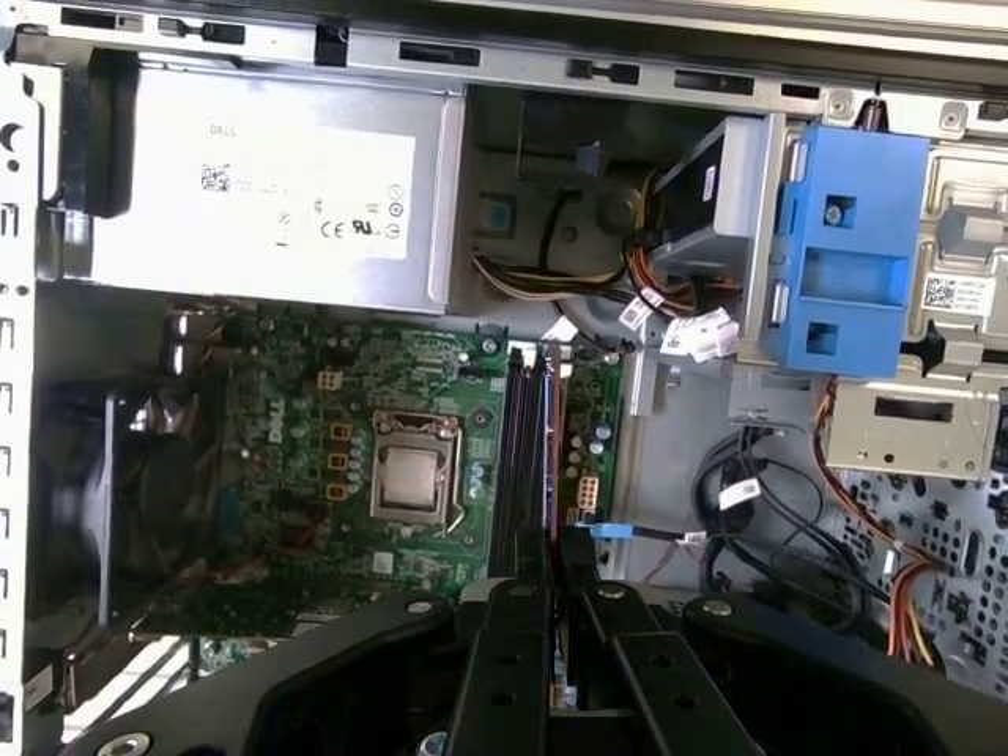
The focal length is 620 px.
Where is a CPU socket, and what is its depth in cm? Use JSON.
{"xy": [418, 448], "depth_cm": 36.9}
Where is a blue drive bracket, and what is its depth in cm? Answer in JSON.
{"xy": [844, 244], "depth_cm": 21.0}
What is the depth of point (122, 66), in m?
0.21
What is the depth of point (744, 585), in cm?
37.9
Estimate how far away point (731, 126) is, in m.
0.22
